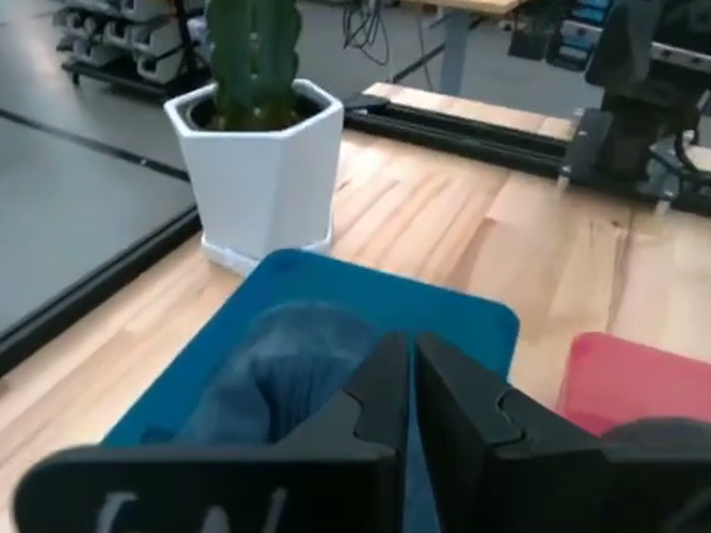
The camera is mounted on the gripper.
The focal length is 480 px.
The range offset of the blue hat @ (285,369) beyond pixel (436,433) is 0.166 m.
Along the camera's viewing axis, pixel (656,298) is 0.417 m out.
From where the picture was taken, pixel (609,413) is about 0.299 m away.
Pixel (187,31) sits 2.871 m from the camera.
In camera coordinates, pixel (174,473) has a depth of 0.035 m.
